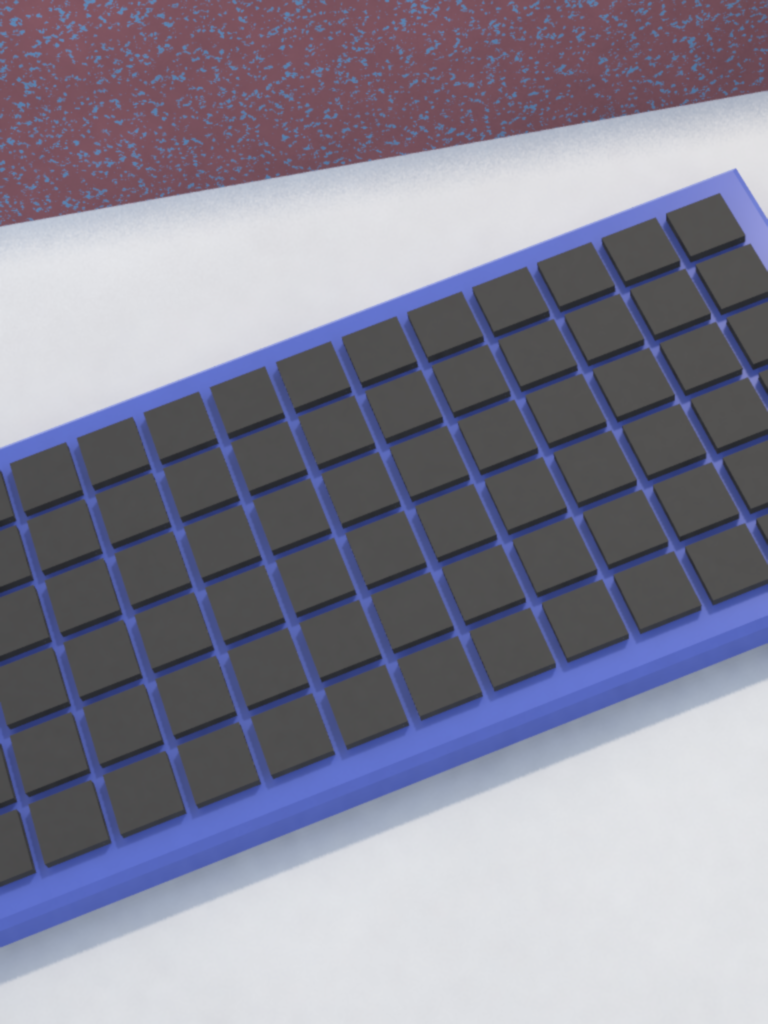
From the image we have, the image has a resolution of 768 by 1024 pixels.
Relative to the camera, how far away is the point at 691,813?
41.8cm

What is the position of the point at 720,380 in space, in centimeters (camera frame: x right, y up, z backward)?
(8.7, 3.4, -45.6)

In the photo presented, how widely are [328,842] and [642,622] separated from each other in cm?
9.3

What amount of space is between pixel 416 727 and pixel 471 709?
0.014m

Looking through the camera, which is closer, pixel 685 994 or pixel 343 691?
pixel 685 994

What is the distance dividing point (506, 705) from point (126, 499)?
0.115m

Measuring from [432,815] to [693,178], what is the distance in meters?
0.203

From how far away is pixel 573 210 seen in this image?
0.507m

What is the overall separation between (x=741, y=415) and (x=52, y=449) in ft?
0.594

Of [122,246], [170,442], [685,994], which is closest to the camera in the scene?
[685,994]

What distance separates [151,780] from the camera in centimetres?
42.2

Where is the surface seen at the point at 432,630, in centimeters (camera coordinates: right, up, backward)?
(1.2, -2.9, -43.1)

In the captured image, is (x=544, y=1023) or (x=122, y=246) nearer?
(x=544, y=1023)

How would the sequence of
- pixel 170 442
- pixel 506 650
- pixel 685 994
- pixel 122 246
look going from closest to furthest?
1. pixel 685 994
2. pixel 506 650
3. pixel 170 442
4. pixel 122 246

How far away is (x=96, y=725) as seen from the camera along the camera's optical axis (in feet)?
1.413

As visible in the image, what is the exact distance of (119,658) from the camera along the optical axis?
439mm

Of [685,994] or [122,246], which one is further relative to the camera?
[122,246]

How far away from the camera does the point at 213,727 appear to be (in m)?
0.430

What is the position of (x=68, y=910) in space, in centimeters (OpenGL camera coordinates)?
(-7.5, -9.5, -41.8)

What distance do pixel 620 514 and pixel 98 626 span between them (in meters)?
0.135

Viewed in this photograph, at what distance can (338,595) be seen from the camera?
0.439m

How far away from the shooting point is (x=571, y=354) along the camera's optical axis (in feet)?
1.521

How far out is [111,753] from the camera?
1.400 feet
